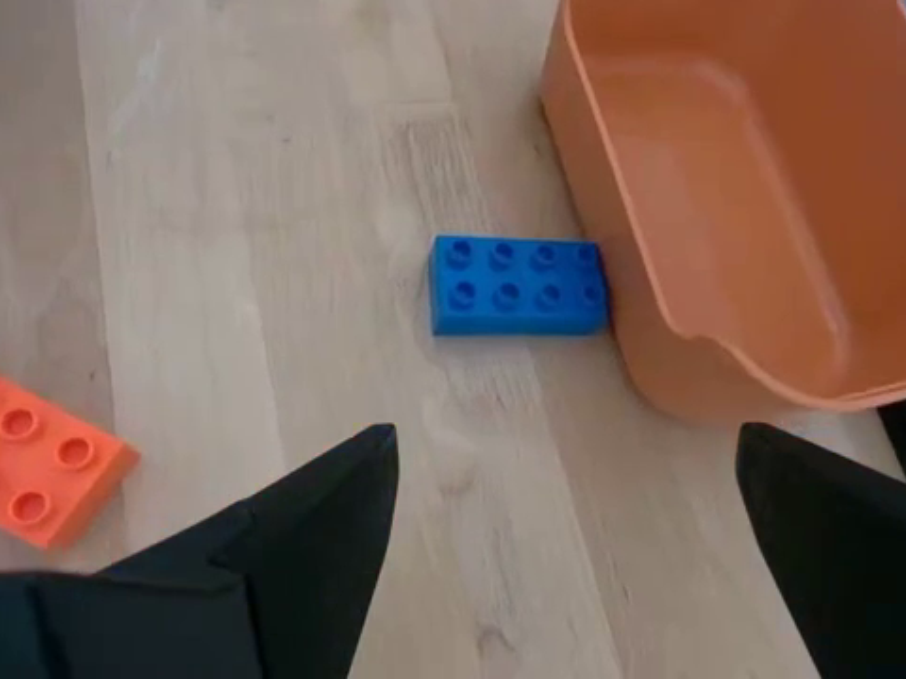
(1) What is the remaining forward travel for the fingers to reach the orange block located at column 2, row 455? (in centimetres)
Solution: about 4.0 cm
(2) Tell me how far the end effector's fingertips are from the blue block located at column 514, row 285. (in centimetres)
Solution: about 11.4 cm
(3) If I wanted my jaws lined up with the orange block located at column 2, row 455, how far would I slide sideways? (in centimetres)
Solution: left 14.1 cm
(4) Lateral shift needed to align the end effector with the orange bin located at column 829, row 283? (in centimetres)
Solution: right 13.8 cm
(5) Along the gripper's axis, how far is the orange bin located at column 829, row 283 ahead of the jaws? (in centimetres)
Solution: about 17.7 cm
